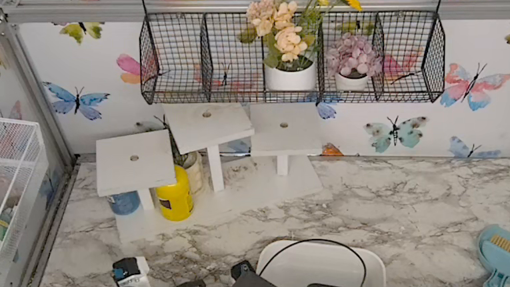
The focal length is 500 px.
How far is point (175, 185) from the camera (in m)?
0.998
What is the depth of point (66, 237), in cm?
109.2
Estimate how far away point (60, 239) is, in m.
1.088
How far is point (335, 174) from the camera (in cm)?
121.0
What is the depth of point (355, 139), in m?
1.244
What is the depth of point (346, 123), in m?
1.211
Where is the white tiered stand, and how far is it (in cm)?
(143, 163), 101.5 cm
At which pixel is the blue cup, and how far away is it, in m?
(128, 203), 1.078 m
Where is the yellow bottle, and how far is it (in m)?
(175, 203), 1.039 m
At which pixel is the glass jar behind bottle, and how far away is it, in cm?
(197, 161), 111.1 cm
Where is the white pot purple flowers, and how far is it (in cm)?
(352, 60), 88.7 cm
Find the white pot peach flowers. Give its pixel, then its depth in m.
(289, 36), 0.828 m
